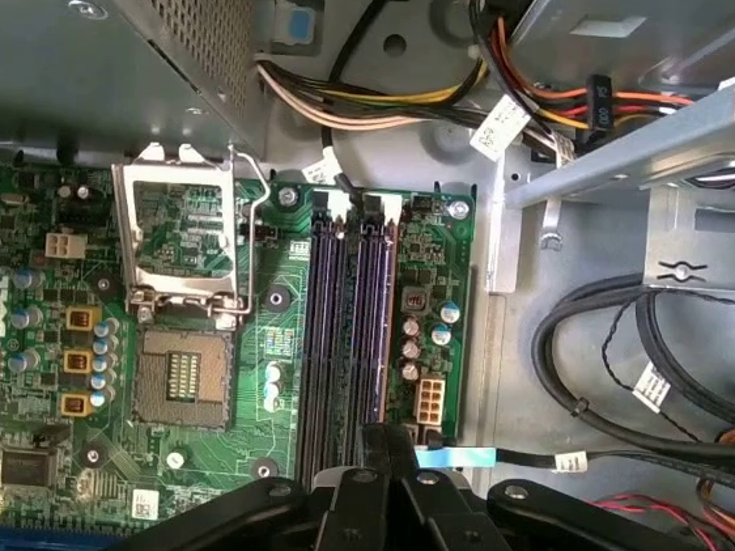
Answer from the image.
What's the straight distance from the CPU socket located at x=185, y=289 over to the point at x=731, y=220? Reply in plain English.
In the real scene, the CPU socket located at x=185, y=289 and the point at x=731, y=220 are separated by 20.5 cm, point to point.

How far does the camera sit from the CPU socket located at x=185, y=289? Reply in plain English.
The CPU socket located at x=185, y=289 has a depth from the camera of 21.2 cm.

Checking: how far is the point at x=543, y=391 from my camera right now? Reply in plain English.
The point at x=543, y=391 appears at a camera distance of 23.8 cm.

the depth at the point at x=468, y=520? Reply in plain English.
The z-distance from the camera to the point at x=468, y=520 is 9.5 cm.

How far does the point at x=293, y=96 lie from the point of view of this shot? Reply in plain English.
Relative to the camera, the point at x=293, y=96 sits at a depth of 20.8 cm.

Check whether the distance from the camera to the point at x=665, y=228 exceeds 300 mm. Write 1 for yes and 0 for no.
0

